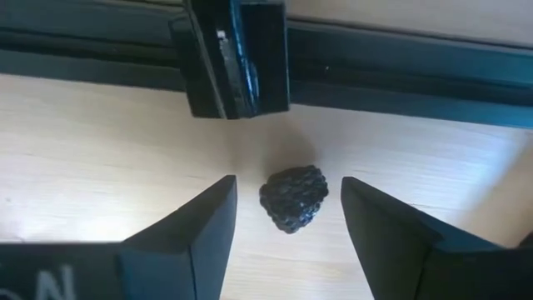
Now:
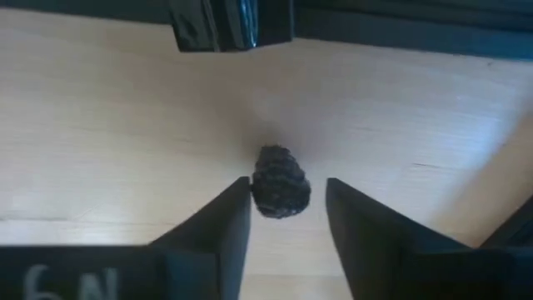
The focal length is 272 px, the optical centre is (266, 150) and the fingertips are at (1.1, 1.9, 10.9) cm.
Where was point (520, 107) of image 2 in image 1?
[511, 157]
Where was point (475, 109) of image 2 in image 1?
[467, 157]
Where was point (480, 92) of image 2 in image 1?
[470, 143]
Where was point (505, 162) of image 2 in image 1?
[498, 204]
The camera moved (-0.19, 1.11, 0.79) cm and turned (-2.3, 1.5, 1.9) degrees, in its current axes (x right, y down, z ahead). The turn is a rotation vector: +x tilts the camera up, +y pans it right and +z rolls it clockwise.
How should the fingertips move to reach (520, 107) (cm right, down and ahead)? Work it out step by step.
Same point in image 1: (511, 157)
Lens distortion: small
Corrected for the turn = (511, 157) rotated by (2.3, -1.5, -1.9) degrees = (498, 138)
Shift in y = 138 - 107 = 31 px
Pixels from centre = 138 - 150 = -12 px
Depth = (focal length * move down - pixels from centre * move ahead) / shift = (272 * 1.11 - (-12) * 0.79) / 31 = (301.92 - (-9.48)) / 31 = 311.4 / 31 = 10.0 cm
Right of the camera ~ 9.5 cm
Down from the camera ~ -1.6 cm
From the fingertips = (right, down, depth) - fingertips = (9.5, -1.6, 10.0) - (1.1, 1.9, 10.9) = (8.4, -3.5, -0.9) cm
Between the fingers? no
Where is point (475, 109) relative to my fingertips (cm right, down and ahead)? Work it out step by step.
Same point in image 1: (467, 157)
Lens distortion: small
Corrected for the turn = (467, 157) rotated by (2.3, -1.5, -1.9) degrees = (456, 140)
Shift in y = 140 - 109 = 31 px
Pixels from centre = 140 - 150 = -10 px
Depth = (focal length * move down - pixels from centre * move ahead) / shift = (272 * 1.11 - (-10) * 0.79) / 31 = (301.92 - (-7.9)) / 31 = 309.82 / 31 = 10.0 cm
Right of the camera = (x - centre x) * depth / focal length = (475 - 266) * 10.0 / 272 = 7.7 cm
Down from the camera = (y - centre y) * depth / focal length = (109 - 150) * 10.0 / 272 = -1.5 cm
From the fingertips = (right, down, depth) - fingertips = (7.7, -1.5, 10.0) - (1.1, 1.9, 10.9) = (6.6, -3.4, -0.9) cm
Between the fingers? no
